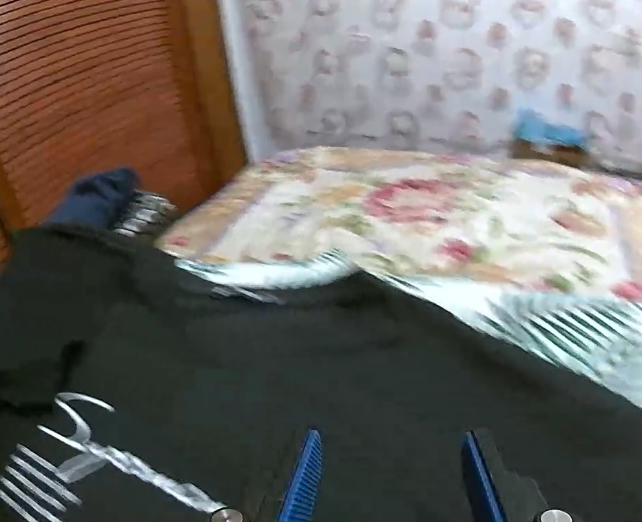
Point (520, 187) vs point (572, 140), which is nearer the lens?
Pretty sure it's point (520, 187).
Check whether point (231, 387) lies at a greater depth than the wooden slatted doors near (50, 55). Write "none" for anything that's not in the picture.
nope
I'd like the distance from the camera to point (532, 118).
Depth: 1.69 m.
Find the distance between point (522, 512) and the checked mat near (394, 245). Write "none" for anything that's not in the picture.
none
